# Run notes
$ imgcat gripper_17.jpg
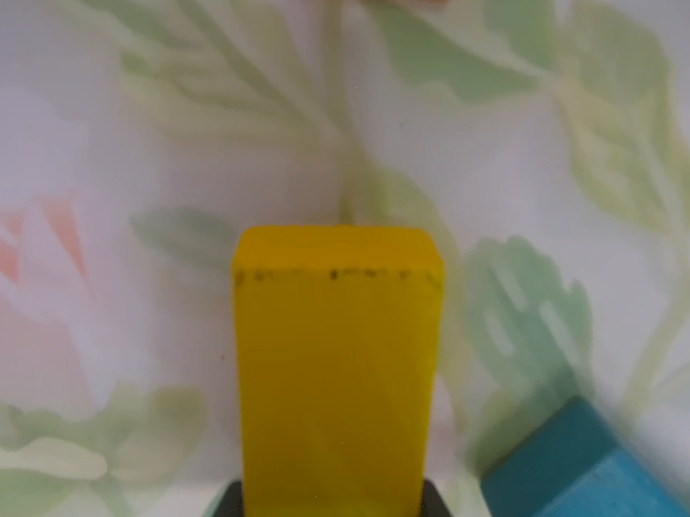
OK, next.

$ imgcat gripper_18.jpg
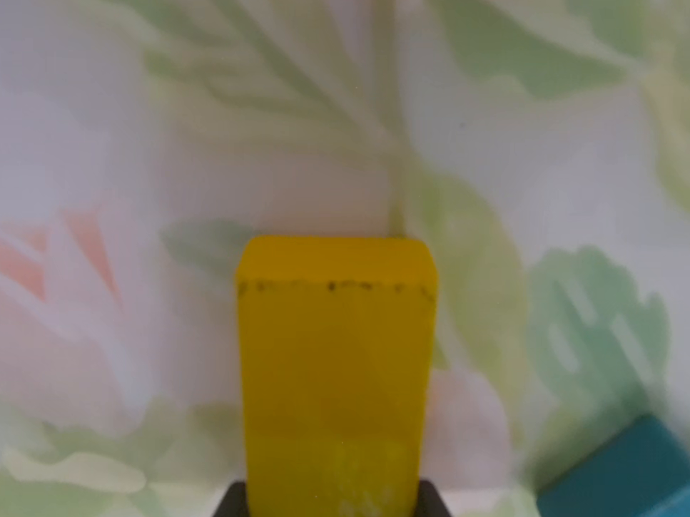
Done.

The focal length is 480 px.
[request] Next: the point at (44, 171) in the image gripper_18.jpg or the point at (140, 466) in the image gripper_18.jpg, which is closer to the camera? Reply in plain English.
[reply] The point at (44, 171) in the image gripper_18.jpg is closest.
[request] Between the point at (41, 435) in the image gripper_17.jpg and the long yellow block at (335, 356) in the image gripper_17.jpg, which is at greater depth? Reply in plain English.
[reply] The point at (41, 435) in the image gripper_17.jpg is further away.
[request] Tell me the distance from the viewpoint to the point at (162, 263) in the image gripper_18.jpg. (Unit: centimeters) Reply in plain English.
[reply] About 8.3 cm.
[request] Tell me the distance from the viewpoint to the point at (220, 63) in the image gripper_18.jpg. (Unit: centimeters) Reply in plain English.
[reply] Estimated at 6.9 cm.
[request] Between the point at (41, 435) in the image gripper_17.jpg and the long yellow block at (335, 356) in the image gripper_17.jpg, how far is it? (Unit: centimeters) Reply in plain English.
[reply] That's roughly 7.4 cm.
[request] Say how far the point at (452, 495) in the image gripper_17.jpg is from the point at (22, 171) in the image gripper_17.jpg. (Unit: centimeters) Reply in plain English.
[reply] The distance is about 10.8 cm.
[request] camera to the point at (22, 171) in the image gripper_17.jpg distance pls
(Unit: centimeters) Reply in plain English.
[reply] 8.3 cm from the camera.
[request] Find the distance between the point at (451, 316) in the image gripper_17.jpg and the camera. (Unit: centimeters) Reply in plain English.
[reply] Around 9.8 cm.
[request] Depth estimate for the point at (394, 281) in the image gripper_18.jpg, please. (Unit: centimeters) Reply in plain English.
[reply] It's about 6.8 cm away.
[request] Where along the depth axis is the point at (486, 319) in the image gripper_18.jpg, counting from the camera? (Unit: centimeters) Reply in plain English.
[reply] Looks like 8.9 cm.
